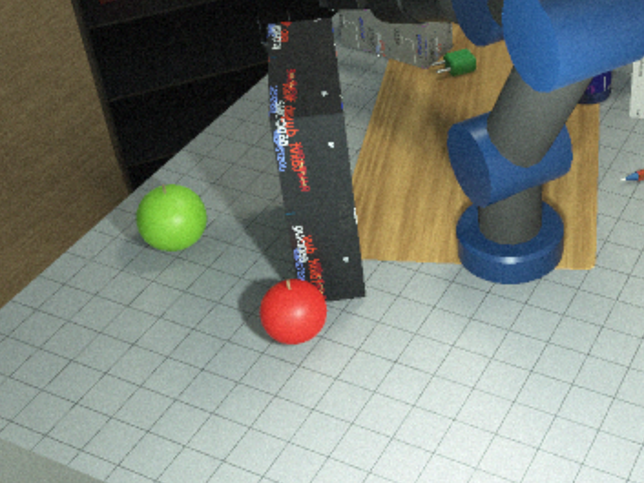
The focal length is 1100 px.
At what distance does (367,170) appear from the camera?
121.1 cm

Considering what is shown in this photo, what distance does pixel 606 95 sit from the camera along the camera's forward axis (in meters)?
1.26

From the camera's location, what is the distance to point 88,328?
3.517 feet

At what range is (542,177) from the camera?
0.99m

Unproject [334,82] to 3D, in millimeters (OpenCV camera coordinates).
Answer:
(11, -138, 957)

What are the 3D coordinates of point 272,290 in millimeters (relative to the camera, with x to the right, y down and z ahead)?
(-43, 44, 1004)

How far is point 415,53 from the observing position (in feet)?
4.44

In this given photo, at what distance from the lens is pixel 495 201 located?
3.238 feet

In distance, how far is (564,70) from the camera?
779 mm

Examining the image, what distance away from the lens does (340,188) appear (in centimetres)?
97.0

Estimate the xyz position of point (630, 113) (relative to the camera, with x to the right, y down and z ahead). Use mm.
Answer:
(355, -148, 1233)

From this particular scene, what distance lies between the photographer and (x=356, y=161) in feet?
4.03
